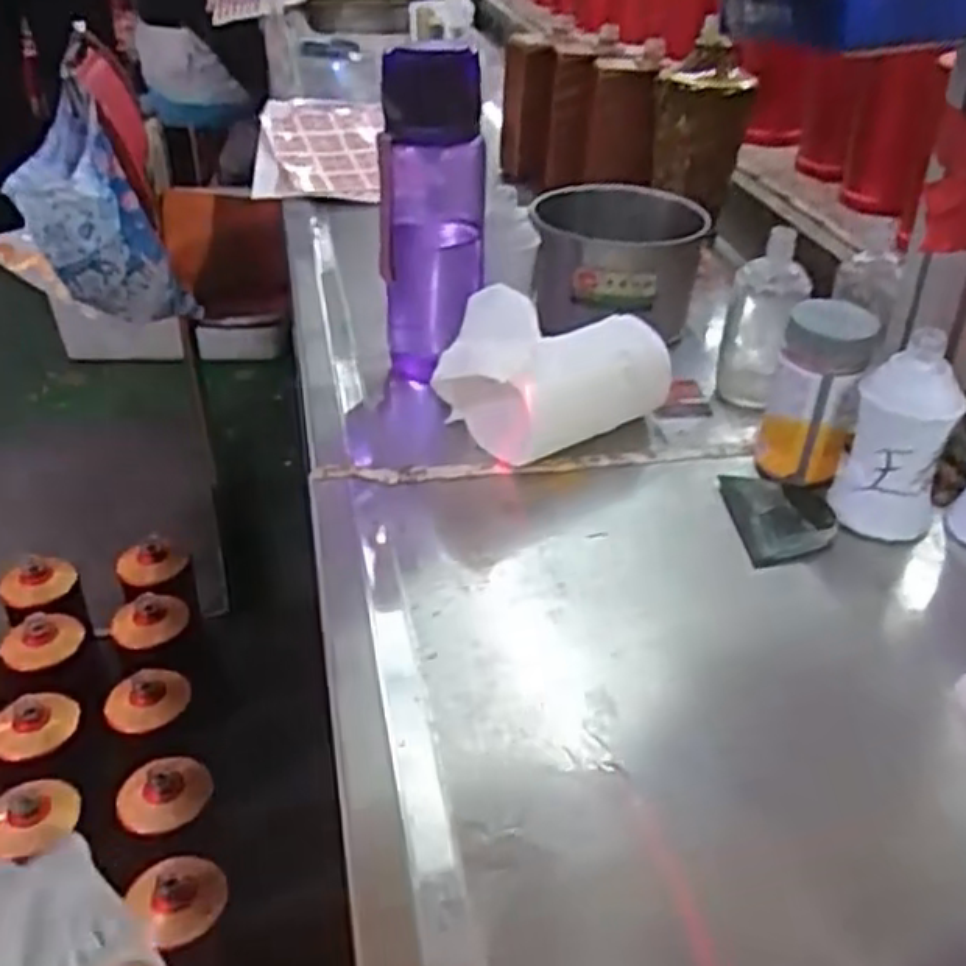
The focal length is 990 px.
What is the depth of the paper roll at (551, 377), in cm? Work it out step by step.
Opposite edges: (431, 377), (671, 377)
Actual size ~ 16.2 cm
Size in pixels = 671 - 431 = 240 px
Distance from the camera = focal length * actual size / size in pixels = 990 * 16.2 / 240 = 66.8 cm
